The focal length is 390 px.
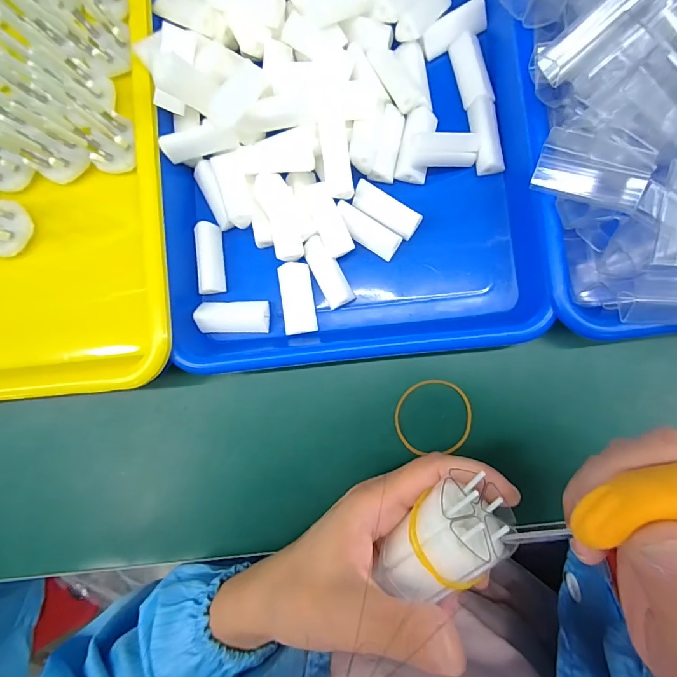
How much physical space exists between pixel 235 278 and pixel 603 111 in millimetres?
245

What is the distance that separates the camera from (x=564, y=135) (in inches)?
8.36

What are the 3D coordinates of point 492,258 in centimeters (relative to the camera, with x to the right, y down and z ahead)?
(10.3, -5.3, 24.5)

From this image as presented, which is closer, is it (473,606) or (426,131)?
(426,131)

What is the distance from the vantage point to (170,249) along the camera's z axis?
0.866ft

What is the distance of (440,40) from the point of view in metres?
0.252

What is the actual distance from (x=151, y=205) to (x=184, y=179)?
0.125 feet

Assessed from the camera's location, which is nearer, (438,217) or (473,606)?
(438,217)

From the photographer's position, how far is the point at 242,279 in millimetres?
271

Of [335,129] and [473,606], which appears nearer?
[335,129]

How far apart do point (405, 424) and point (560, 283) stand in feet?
0.424

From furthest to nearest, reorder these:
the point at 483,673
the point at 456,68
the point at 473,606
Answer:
the point at 473,606
the point at 456,68
the point at 483,673

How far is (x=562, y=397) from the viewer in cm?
23.6

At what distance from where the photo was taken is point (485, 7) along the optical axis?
0.244 metres

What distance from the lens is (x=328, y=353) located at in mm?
261

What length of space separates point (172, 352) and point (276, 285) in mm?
76

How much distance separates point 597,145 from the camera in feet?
0.670

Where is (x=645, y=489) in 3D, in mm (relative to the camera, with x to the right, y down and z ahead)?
(95, 47, 110)

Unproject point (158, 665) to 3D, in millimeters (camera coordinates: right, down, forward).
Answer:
(-99, 183, 231)

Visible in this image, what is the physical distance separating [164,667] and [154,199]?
27.1 centimetres

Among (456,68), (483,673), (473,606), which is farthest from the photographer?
(473,606)

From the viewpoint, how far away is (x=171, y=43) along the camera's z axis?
237 mm

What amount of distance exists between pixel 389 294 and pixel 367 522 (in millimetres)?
138
